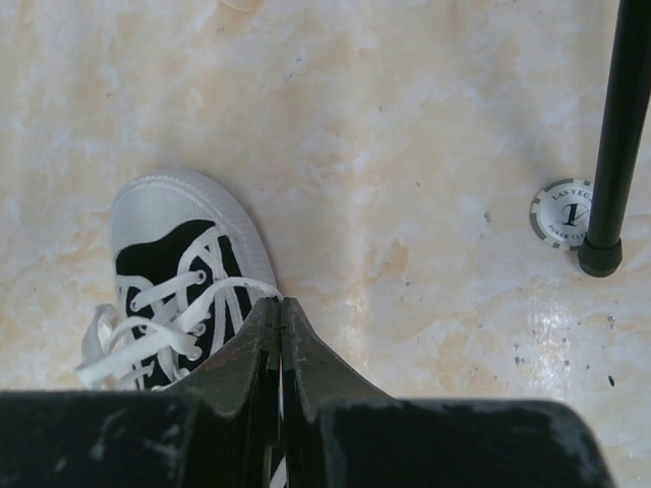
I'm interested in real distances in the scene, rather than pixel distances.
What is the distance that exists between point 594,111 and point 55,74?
15.14 inches

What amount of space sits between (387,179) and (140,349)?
0.172m

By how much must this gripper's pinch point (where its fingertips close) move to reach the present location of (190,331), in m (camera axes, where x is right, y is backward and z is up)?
(-0.060, -0.093, -0.028)

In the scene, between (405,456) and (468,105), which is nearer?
(405,456)

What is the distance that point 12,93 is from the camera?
34.9 cm

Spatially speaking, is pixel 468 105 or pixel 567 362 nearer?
pixel 567 362

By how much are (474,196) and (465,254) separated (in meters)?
0.035

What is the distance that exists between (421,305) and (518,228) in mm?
71

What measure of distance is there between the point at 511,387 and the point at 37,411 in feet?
0.874

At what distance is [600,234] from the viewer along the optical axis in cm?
22.0

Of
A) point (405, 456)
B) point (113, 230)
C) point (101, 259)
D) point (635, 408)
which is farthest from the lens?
point (101, 259)

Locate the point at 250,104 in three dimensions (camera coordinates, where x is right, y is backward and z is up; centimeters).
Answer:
(-5.2, -30.1, 9.7)

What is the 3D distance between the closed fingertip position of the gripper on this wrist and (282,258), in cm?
14.2

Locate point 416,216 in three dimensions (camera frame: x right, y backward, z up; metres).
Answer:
(0.055, -0.273, 0.017)

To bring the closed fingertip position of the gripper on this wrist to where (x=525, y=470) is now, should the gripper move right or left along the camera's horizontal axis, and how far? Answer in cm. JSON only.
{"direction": "right", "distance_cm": 3.0}

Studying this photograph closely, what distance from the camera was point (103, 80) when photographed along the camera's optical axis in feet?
1.081

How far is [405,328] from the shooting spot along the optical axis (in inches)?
10.63

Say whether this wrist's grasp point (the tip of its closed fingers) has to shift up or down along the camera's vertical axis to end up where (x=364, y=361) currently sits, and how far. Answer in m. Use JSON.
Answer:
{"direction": "down", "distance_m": 0.051}

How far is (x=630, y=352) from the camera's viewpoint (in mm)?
245

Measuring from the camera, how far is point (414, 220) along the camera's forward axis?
0.273 metres

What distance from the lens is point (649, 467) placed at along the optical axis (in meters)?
0.240

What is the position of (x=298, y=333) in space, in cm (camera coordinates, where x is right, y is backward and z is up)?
(-0.7, -10.7, -2.2)

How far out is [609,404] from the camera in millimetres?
245

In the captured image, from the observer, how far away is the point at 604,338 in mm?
248

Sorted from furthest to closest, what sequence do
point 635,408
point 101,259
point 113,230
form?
point 101,259 → point 113,230 → point 635,408

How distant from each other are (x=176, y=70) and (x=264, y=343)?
28.0 cm
